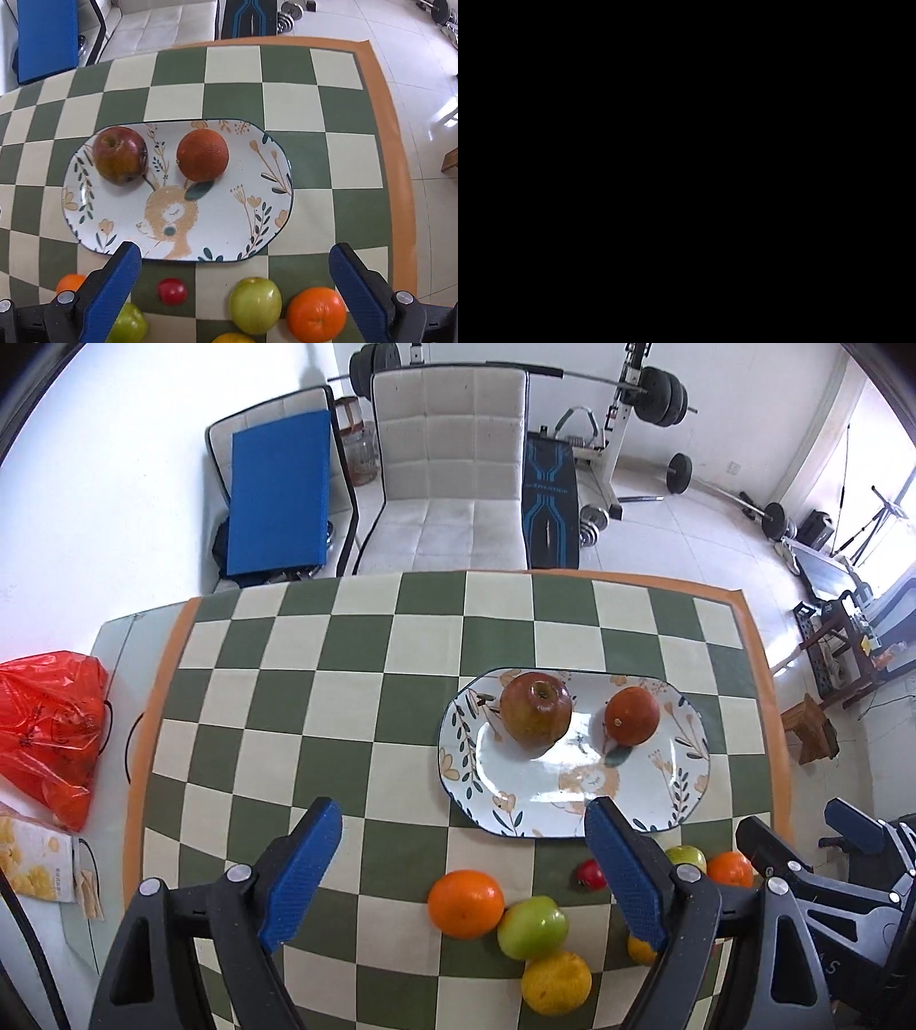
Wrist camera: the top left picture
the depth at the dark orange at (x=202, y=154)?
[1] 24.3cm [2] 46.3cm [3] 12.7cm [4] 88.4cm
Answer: [1] 24.3cm
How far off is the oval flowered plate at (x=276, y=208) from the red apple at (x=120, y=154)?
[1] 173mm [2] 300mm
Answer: [1] 173mm
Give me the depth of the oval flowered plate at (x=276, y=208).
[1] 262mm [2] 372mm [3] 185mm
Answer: [1] 262mm
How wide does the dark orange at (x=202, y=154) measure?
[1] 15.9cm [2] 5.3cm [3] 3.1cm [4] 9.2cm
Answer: [2] 5.3cm
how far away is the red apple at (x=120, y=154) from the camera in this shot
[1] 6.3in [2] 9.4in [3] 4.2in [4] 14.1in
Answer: [2] 9.4in
